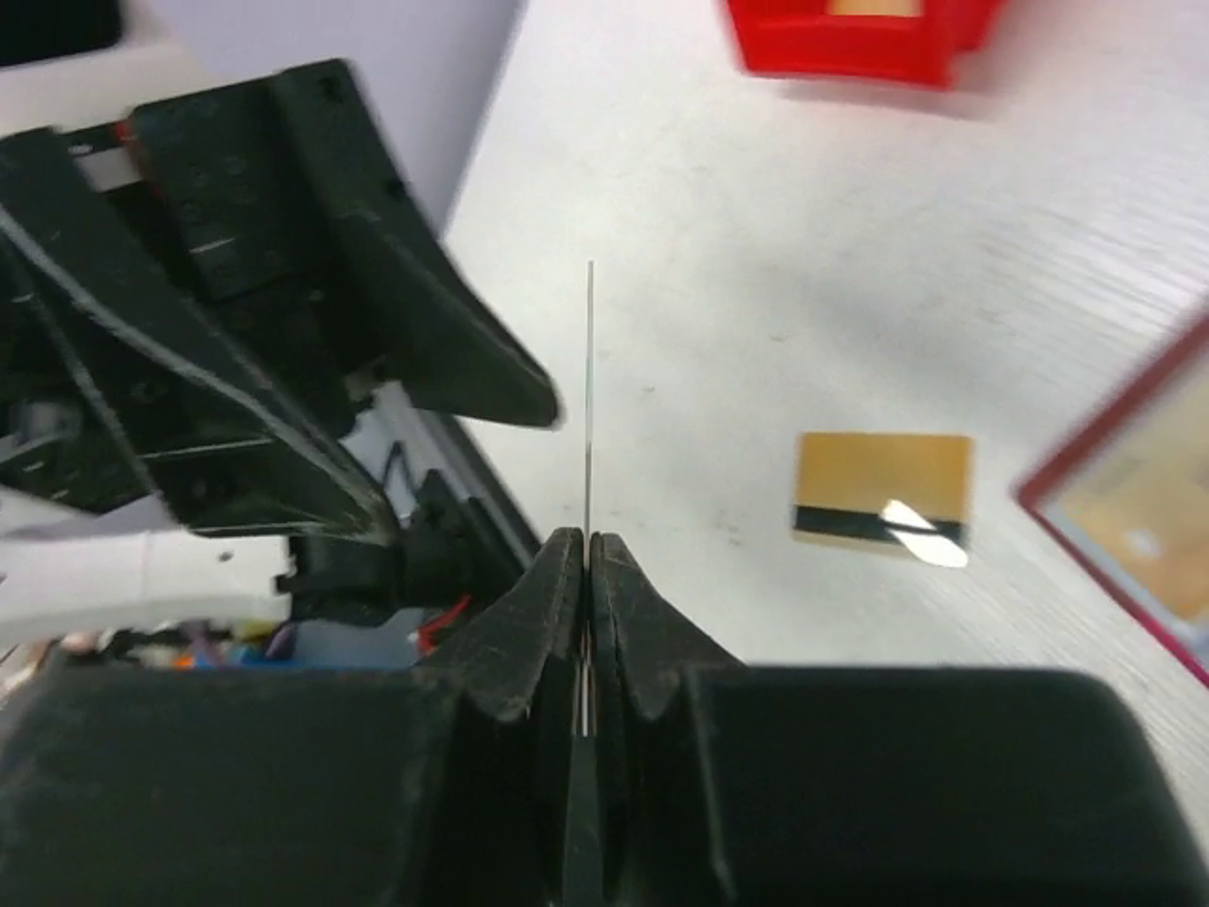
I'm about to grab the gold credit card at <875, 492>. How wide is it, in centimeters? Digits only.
5.2
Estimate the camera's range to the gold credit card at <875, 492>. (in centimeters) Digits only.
33.3
